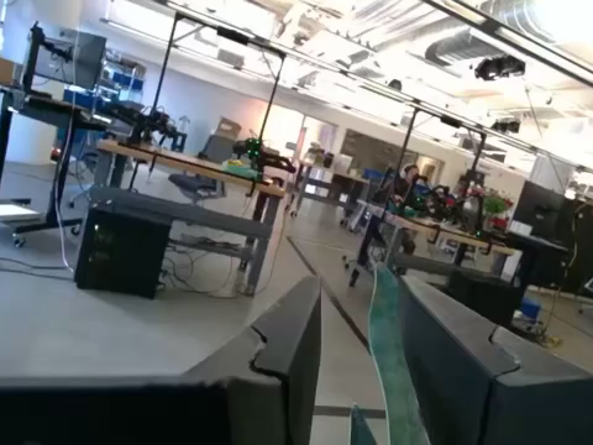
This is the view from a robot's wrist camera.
**Work out how far pixel (x=173, y=387) is from the camera's viewpoint.**
0.04 metres

**Estimate how far from the lens pixel (x=8, y=68) is.**
2.90 metres

**What's the range from the camera to pixel (x=36, y=46)?**
2.75 metres

**Between pixel (x=8, y=68) and pixel (x=129, y=208), what's the distance?**
1.30 metres

**Which one's nearer, pixel (x=205, y=260) or pixel (x=572, y=135)?**
pixel (x=205, y=260)

**Pixel (x=36, y=46) to pixel (x=173, y=387), how far?**
3.40 metres

